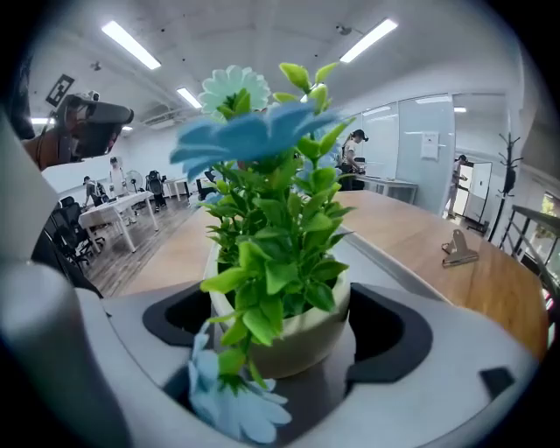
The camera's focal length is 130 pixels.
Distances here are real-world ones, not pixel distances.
distance the spot at pixel (x=360, y=126) and the spot at pixel (x=346, y=205)
Reply in plain English.
The distance separating the spot at pixel (x=360, y=126) and the spot at pixel (x=346, y=205) is roughly 13.0 feet.

Please tell me the depth of the spot at pixel (x=359, y=171) as seen from the camera. Reply in plain English.
The spot at pixel (x=359, y=171) sits 7.3 feet from the camera.

What is the distance between the camera and the spot at pixel (x=386, y=182)? Reply in plain English.
The scene depth at the spot at pixel (x=386, y=182) is 5.4 feet.

What depth would a depth sensor at the camera report for the spot at pixel (x=378, y=168)? Reply in plain English.
The spot at pixel (x=378, y=168) appears at a camera distance of 6.2 feet.

camera-to-spot at pixel (x=395, y=211) minus camera-to-spot at pixel (x=391, y=250)? Reply in plain English.
Seen from the camera, the spot at pixel (x=395, y=211) lies further off than the spot at pixel (x=391, y=250) by about 0.7 feet.

Guess how far the spot at pixel (x=346, y=205) is from the lens. Reply in plain English.
From the lens, the spot at pixel (x=346, y=205) is about 1.7 feet away.

Judging from the image, how far is the spot at pixel (x=386, y=182) from the spot at pixel (x=359, y=171)? Reply in plain English.
In the real scene, the spot at pixel (x=386, y=182) and the spot at pixel (x=359, y=171) are separated by 2.3 feet, point to point.

